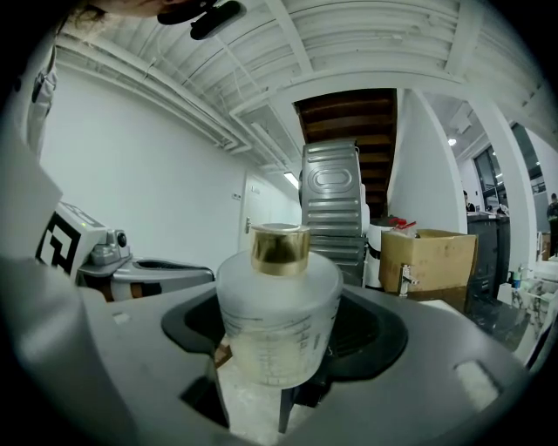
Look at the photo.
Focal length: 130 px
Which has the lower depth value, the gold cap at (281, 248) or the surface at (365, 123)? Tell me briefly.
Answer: That's the gold cap at (281, 248).
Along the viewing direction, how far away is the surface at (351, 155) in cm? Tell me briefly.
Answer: 92.1 centimeters, roughly.
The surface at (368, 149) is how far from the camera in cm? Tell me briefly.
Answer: 151.6 centimeters or so.
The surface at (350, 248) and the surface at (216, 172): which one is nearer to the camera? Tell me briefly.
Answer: That's the surface at (350, 248).
